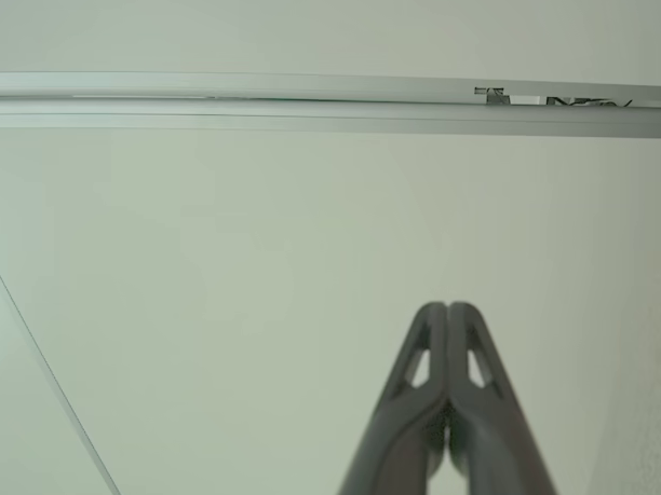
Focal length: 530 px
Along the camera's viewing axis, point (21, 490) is 51.5 in out.
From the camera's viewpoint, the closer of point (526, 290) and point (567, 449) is point (526, 290).
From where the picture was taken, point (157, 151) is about 30.4 in away.
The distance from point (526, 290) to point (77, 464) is 40.0 in.
